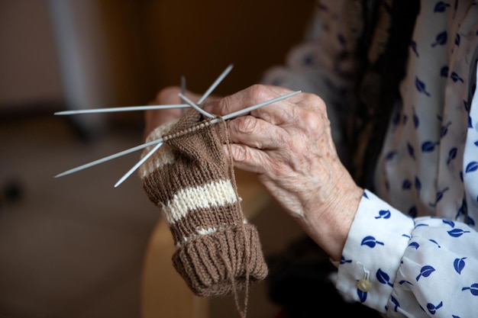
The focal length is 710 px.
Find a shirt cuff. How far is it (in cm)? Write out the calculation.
Position in the image: (373, 252)
Endpoints: (362, 303), (383, 200)
Size in the image = √((383 - 362)² + (303 - 200)²) = 105 px
True size ≈ 9.1 cm
Distance = focal length · true size / size in the image = 710 · 9.1 / 105 = 61.5 cm
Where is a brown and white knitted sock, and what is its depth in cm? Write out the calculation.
Position in the image: (202, 208)
Endpoints: (172, 123), (236, 300)
Size in the image = √((236 - 172)² + (300 - 123)²) = 188 px
True size ≈ 14.5 cm
Distance = focal length · true size / size in the image = 710 · 14.5 / 188 = 54.8 cm
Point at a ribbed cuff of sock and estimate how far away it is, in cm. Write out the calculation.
Position in the image: (221, 261)
Endpoints: (177, 271), (262, 252)
Size in the image = √((262 - 177)² + (271 - 252)²) = 87 px
True size ≈ 6.6 cm
Distance = focal length · true size / size in the image = 710 · 6.6 / 87 = 53.9 cm
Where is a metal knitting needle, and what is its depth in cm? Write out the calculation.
Position in the image: (160, 139)
Endpoints: (57, 175), (300, 91)
Size in the image = √((300 - 57)² + (175 - 91)²) = 257 px
True size ≈ 19.4 cm
Distance = focal length · true size / size in the image = 710 · 19.4 / 257 = 53.6 cm
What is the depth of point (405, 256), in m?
0.600
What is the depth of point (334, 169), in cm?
61.2
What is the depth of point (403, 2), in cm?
70.0
